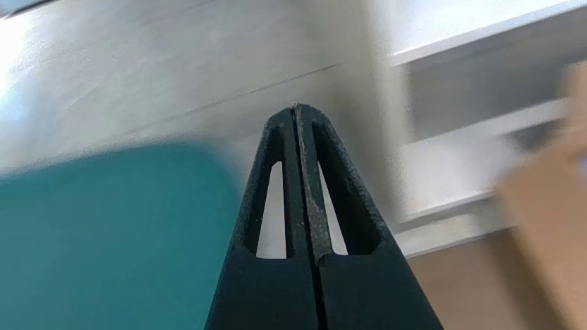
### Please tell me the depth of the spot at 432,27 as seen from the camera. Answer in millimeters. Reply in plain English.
The camera is separated from the spot at 432,27 by 548 millimeters.

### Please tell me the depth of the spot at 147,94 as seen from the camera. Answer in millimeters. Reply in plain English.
The camera is separated from the spot at 147,94 by 1397 millimeters.

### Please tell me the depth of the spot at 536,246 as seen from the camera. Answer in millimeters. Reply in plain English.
The camera is separated from the spot at 536,246 by 669 millimeters.

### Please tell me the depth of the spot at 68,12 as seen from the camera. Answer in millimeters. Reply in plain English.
The camera is separated from the spot at 68,12 by 1898 millimeters.

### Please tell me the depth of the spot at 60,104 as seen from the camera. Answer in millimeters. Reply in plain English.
The camera is separated from the spot at 60,104 by 1479 millimeters.

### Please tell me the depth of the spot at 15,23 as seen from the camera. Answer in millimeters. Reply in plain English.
The camera is separated from the spot at 15,23 by 1968 millimeters.

